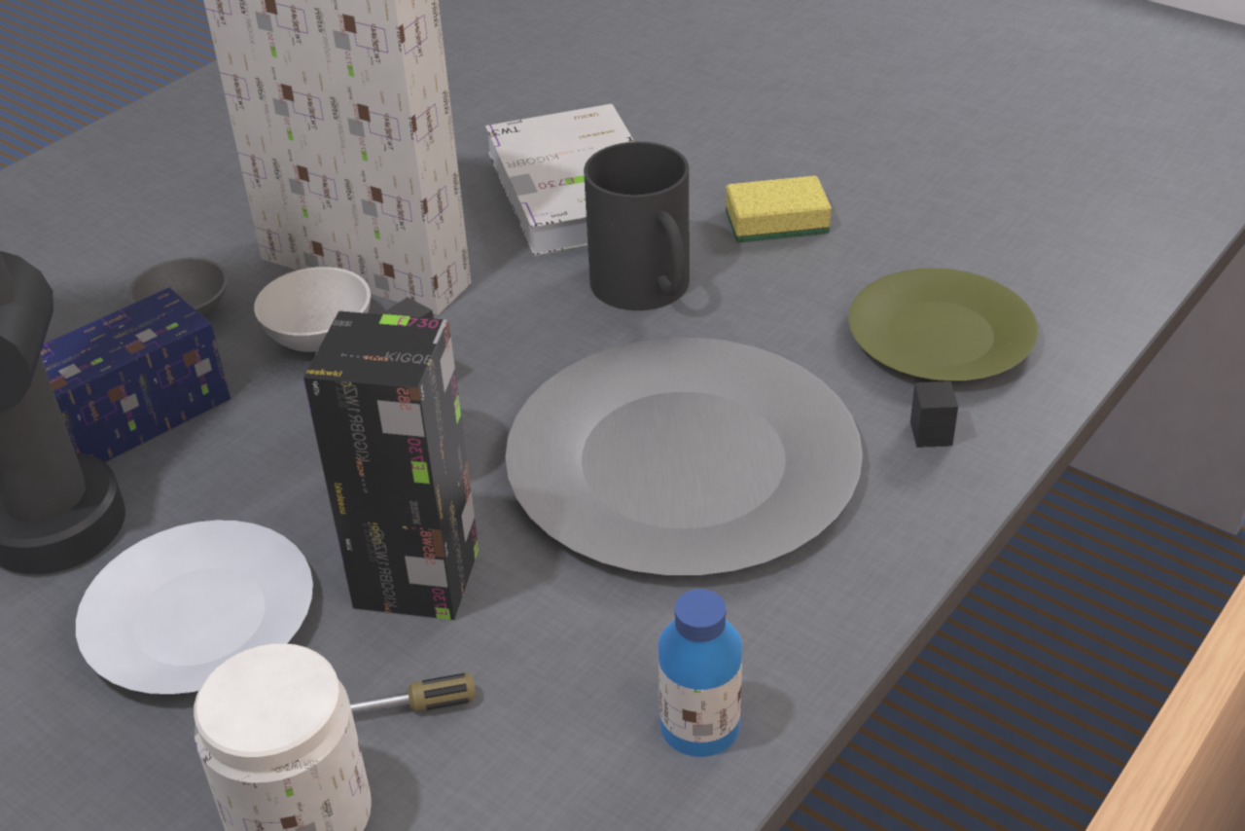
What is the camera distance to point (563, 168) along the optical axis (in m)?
1.417

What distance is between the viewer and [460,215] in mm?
1285

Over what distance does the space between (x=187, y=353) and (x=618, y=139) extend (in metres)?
0.486

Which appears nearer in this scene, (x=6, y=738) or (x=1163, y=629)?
(x=6, y=738)

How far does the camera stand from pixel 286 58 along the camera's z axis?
47.43 inches

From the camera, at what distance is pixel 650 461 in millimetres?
1145

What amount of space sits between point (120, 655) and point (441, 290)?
42.8 centimetres

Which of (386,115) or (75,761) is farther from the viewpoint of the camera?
(386,115)

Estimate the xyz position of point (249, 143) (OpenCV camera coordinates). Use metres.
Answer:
(-0.315, -0.230, 1.287)

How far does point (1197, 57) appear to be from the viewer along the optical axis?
1605mm

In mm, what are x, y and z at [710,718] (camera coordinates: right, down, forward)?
(53, 183, 919)

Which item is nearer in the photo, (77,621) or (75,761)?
(75,761)

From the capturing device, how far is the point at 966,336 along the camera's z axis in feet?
4.099

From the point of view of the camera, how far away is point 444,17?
1.734m

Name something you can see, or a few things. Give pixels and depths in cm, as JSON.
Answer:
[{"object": "screwdriver", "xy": [424, 695], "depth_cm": 96.4}]

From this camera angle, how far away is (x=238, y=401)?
122.1 cm

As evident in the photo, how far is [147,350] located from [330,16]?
0.946 ft

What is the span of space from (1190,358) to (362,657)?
130.1 centimetres
